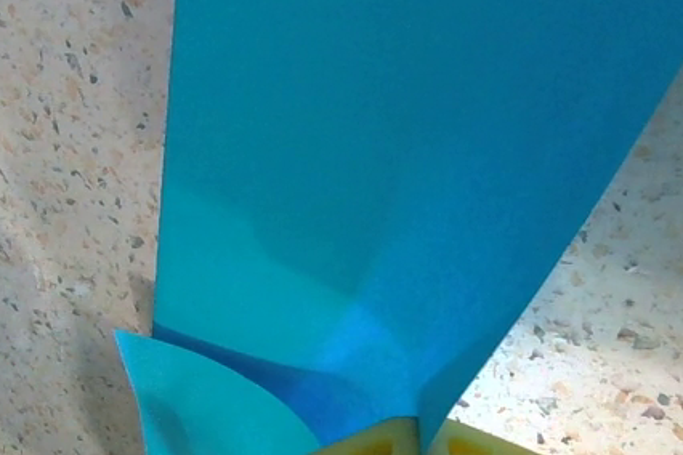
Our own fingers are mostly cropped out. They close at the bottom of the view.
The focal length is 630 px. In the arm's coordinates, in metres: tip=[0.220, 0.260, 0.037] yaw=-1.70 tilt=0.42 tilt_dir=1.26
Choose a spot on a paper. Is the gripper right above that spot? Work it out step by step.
Paper: pixel (436, 31)
Going straight down, the gripper lands at: (472, 368)
Gap right in the picture ≈ -0.007 m
Gap up in the picture ≈ 0.058 m
Picture right, in the arm's axes = (cos(yaw), sin(yaw)) = (cos(-1.70), sin(-1.70)) = (-0.129, -0.992)
Picture up, in the arm's axes = (-sin(yaw), cos(yaw)) = (0.992, -0.129)
Move = gap right × picture right + gap up × picture up = -0.007 × (-0.129, -0.992) + 0.058 × (0.992, -0.129) = (0.058, -0.001) m
New position = tip + move = (0.220, 0.260) + (0.058, -0.001) = (0.278, 0.259) m
Distance to move = √(0.058² + (-0.001)²) = 0.058 m
Lined up (within 0.02 m)? 0.058 ≥ 0.02, so no
